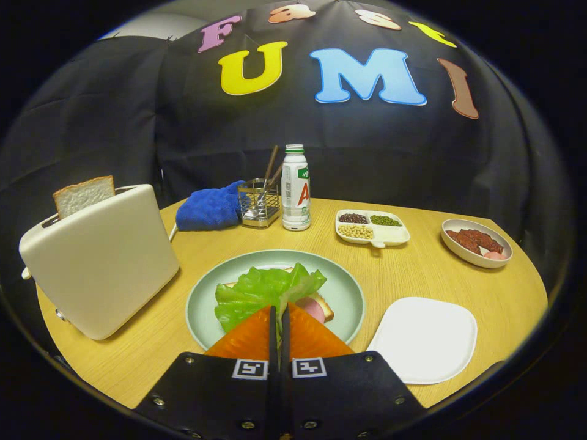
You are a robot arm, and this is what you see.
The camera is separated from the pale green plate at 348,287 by 243 mm.
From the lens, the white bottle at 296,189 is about 408 mm away.
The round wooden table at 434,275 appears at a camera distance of 270 mm.
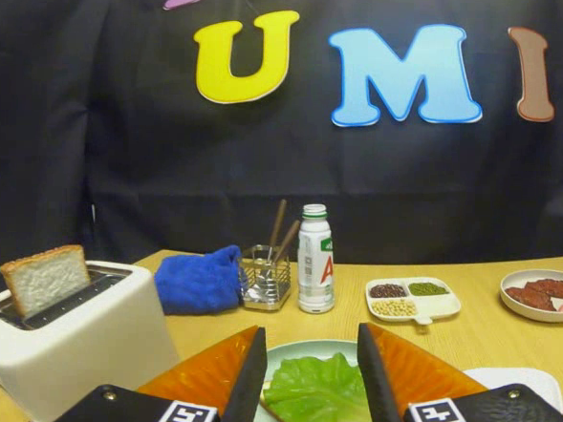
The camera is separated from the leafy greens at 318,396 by 258 mm.
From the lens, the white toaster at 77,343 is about 181 mm away.
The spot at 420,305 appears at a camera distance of 483 mm.
